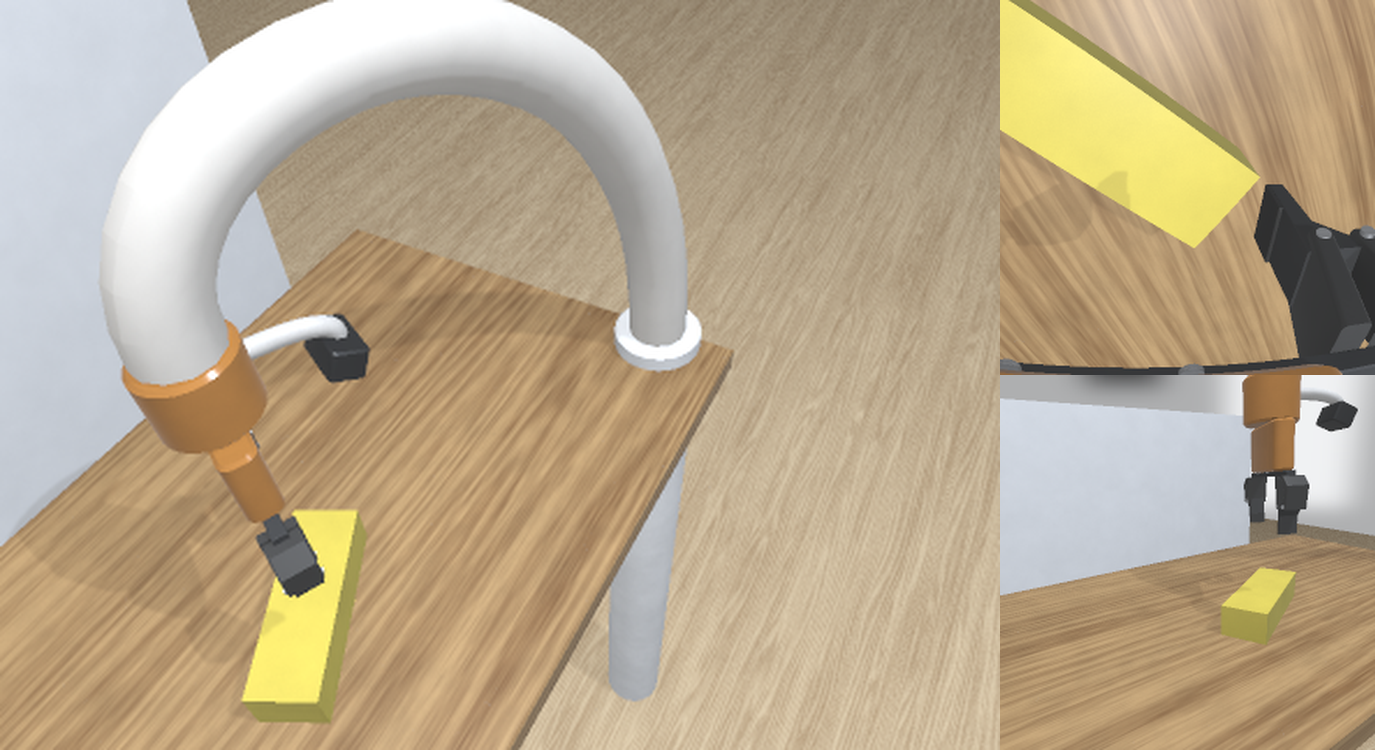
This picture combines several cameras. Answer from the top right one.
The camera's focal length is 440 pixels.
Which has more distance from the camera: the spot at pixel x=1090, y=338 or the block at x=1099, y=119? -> spot at pixel x=1090, y=338
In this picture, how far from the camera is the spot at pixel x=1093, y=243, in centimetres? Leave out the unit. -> 29.5
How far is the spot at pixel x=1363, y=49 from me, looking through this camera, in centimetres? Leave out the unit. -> 26.7
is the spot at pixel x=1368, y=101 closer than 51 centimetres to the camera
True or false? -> true
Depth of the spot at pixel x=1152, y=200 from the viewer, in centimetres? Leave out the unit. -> 24.0
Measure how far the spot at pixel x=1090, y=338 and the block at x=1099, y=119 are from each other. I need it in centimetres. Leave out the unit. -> 20.5
